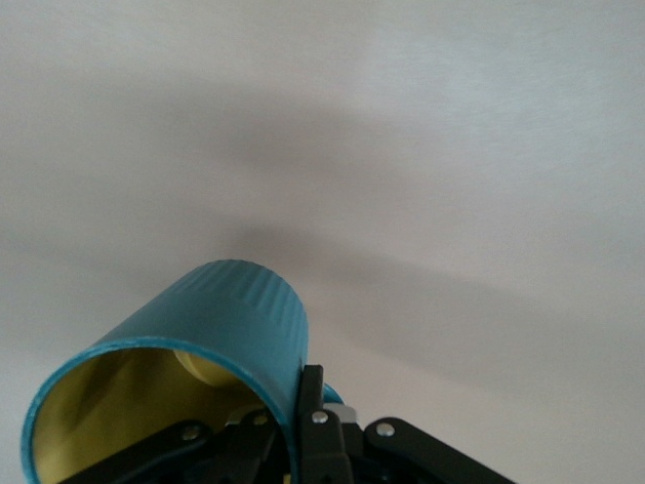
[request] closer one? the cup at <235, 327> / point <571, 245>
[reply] cup at <235, 327>
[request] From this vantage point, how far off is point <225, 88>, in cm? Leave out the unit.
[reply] 26.0
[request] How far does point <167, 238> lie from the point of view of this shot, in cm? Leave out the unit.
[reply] 30.1
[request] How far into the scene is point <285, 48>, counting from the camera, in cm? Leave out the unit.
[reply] 24.7
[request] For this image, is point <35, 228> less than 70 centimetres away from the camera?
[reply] Yes.
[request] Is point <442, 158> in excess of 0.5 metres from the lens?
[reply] No.
